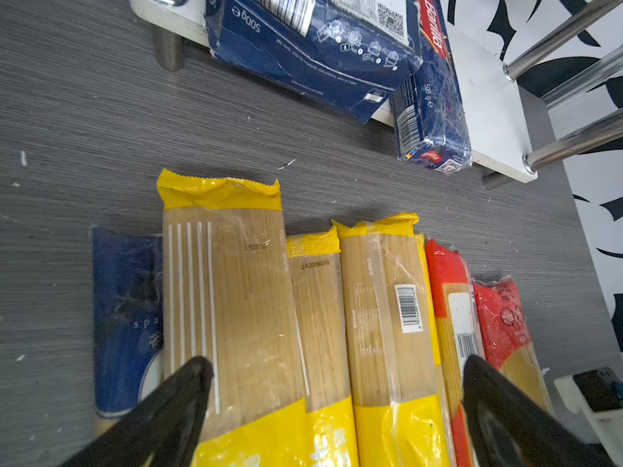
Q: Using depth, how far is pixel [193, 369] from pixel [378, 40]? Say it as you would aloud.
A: one hundred ninety-seven millimetres
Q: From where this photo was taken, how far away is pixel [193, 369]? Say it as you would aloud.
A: ninety-five millimetres
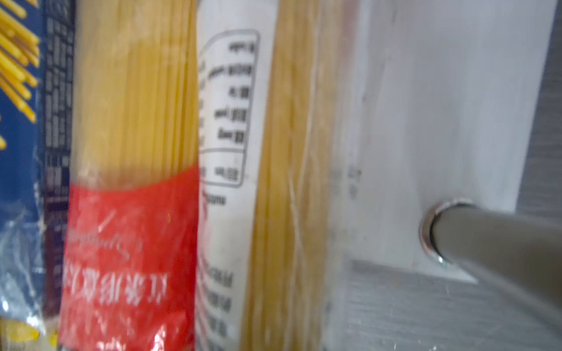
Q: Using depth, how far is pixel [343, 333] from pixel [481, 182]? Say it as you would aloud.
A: one hundred forty-one millimetres
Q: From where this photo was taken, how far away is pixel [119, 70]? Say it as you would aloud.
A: ninety-one millimetres
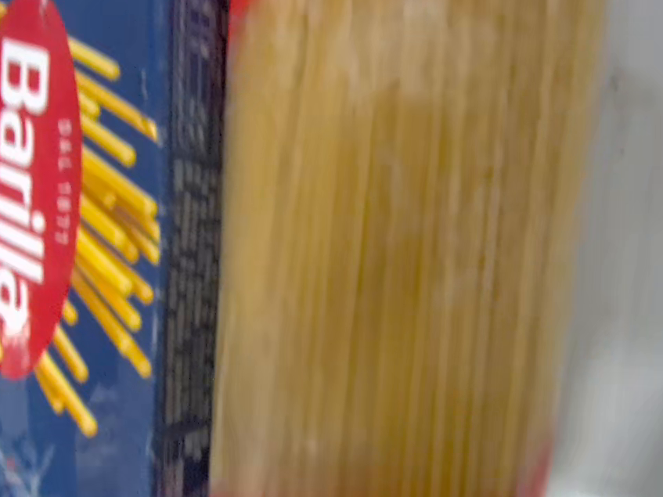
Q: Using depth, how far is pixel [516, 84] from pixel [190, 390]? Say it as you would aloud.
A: eighty-nine millimetres
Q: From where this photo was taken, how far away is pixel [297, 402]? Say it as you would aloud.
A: ninety-nine millimetres
